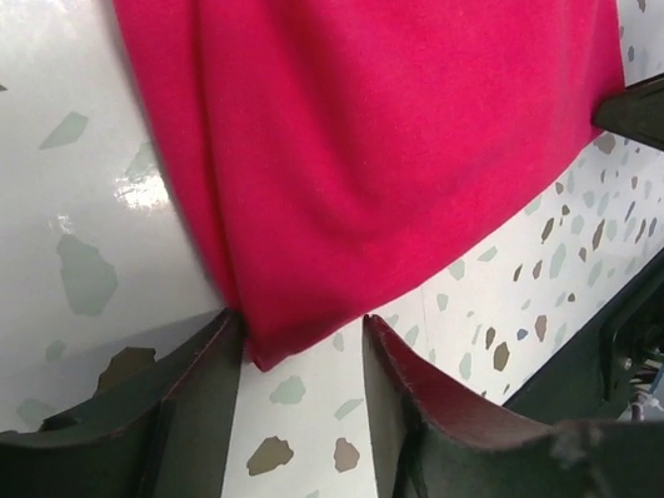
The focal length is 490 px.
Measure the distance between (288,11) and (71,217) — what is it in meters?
0.073

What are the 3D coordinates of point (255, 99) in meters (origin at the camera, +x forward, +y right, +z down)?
(0.123, -0.019, -0.038)

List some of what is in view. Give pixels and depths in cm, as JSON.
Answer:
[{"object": "pink t-shirt", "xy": [395, 127], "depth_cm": 14.0}]

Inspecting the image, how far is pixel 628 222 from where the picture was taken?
1.110ft

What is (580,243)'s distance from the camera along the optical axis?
0.978ft

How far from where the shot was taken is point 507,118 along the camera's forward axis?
176 millimetres

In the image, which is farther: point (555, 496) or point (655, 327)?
point (655, 327)

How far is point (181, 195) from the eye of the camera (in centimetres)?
12.8

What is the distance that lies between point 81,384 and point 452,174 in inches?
4.99

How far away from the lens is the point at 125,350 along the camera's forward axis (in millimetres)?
133

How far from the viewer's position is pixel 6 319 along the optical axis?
0.112m

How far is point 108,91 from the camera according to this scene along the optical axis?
0.114m

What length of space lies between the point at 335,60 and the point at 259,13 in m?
0.022

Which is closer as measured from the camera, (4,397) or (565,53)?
(4,397)

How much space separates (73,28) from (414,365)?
0.344 feet

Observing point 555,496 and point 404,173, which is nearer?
point 555,496

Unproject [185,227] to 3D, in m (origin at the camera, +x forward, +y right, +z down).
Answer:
(0.135, -0.041, -0.006)

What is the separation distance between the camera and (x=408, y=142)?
0.144 meters
